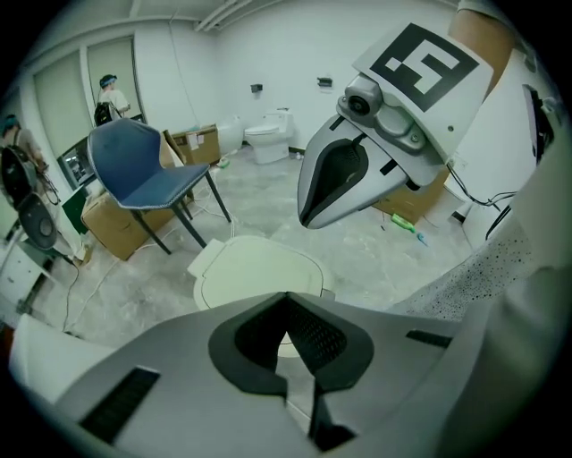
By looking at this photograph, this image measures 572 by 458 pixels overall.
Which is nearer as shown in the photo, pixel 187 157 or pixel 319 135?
pixel 319 135

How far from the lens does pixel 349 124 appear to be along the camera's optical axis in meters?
0.11

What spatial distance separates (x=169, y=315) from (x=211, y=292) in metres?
0.60

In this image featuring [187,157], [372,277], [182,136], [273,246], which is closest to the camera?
[273,246]

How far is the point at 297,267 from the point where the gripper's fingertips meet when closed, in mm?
179

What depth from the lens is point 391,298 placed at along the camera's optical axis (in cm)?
58.7

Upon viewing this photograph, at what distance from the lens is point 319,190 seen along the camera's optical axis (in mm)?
155

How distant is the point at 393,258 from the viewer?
2.507ft

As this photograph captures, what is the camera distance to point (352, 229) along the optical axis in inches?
37.03

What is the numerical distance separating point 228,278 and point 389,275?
34.40 inches

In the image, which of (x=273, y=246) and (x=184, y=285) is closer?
(x=273, y=246)

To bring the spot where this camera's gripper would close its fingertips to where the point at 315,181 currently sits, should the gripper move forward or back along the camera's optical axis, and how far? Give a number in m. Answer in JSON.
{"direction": "forward", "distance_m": 0.032}

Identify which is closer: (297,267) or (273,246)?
(297,267)

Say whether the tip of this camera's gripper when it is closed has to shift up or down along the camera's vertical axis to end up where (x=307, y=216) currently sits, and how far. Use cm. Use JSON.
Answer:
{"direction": "up", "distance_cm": 6.6}

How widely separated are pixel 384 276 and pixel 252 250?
796 millimetres

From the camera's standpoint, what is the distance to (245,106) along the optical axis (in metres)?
2.01

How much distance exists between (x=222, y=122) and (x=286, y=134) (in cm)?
138.4

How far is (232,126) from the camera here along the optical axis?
198.8 cm

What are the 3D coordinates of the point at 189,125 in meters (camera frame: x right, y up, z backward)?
(-1.849, 1.990, -1.944)

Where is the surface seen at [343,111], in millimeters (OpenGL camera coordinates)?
(56, 112, -101)

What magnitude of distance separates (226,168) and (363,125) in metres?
1.96

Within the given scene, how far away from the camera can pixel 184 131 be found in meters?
1.28

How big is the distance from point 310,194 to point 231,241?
259 millimetres

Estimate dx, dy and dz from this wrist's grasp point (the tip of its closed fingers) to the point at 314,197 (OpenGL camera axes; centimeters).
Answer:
(2.4, 8.8, -3.6)

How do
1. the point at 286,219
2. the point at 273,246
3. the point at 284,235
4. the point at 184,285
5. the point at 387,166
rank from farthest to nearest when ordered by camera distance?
the point at 286,219, the point at 284,235, the point at 184,285, the point at 273,246, the point at 387,166

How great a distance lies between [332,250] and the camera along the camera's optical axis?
81.8cm

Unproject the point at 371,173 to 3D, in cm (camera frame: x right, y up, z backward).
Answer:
(7.2, 4.6, -9.9)
